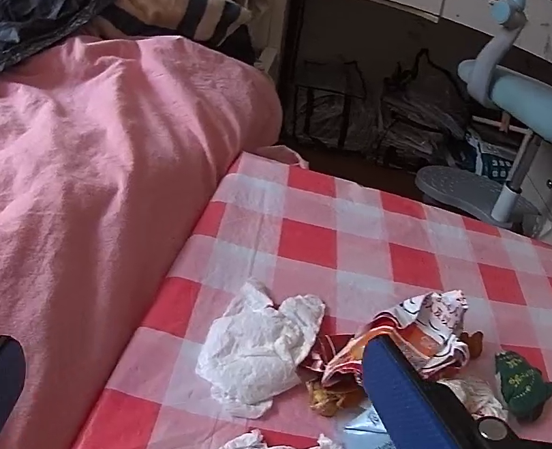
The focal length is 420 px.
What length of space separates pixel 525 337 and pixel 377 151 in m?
1.159

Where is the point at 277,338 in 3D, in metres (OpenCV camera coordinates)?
(0.003, 0.079, 0.287)

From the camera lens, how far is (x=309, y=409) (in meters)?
0.262

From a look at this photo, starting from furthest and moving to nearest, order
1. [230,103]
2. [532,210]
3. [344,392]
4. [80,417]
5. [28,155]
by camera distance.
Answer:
[532,210], [230,103], [28,155], [344,392], [80,417]

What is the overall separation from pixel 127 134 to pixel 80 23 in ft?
0.863

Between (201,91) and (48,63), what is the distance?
0.659 feet

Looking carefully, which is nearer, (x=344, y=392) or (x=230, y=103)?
(x=344, y=392)

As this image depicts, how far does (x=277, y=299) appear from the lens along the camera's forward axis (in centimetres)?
33.2

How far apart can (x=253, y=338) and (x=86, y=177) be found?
0.613 ft

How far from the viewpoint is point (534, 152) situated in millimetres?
849

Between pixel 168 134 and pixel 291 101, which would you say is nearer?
pixel 168 134

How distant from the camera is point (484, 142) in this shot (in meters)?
1.357

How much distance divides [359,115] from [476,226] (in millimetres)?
987

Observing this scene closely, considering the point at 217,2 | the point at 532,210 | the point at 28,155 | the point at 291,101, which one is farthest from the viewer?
the point at 291,101

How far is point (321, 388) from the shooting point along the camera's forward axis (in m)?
0.263

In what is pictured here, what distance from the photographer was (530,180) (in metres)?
1.134

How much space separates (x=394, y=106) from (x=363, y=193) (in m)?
1.055

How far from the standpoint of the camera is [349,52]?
60.70 inches

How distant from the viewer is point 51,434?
19.3cm

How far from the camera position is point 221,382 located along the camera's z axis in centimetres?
25.7

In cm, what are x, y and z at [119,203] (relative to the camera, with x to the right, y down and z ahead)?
(-12.3, -1.7, 31.7)

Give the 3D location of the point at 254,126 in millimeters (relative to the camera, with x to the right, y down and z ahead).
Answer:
(-26, -129, 547)

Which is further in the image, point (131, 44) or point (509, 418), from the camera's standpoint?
point (131, 44)
